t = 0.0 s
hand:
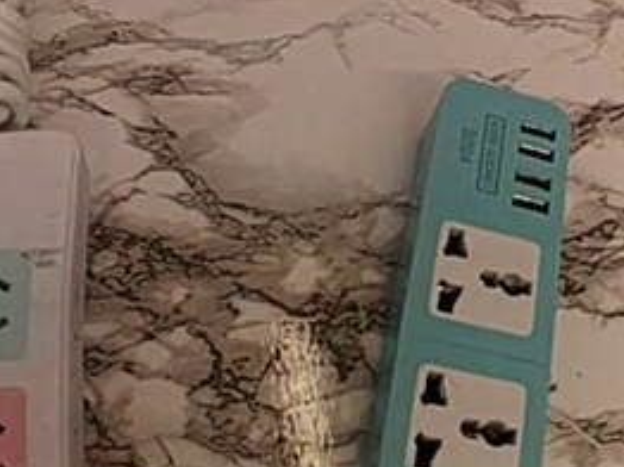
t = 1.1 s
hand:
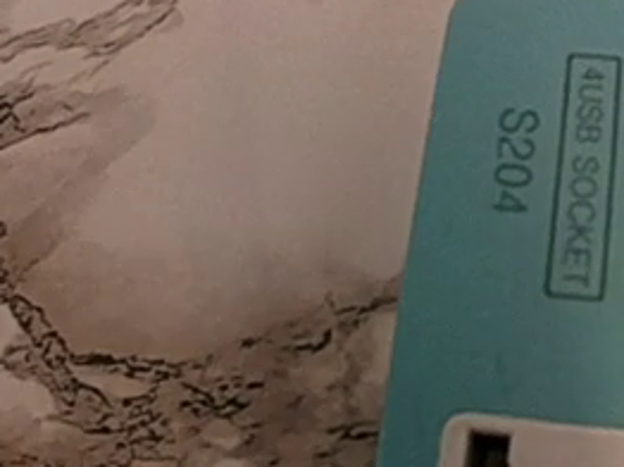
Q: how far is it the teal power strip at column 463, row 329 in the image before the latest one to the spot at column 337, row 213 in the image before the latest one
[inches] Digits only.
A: 2.8
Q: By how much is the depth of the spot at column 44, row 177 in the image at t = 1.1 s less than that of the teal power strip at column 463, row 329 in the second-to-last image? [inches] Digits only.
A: 3.2
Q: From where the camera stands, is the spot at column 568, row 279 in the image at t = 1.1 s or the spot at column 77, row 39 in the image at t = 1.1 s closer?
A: spot at column 568, row 279 in the image at t = 1.1 s
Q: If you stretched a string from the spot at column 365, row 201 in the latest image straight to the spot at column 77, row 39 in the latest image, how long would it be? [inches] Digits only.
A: 3.0
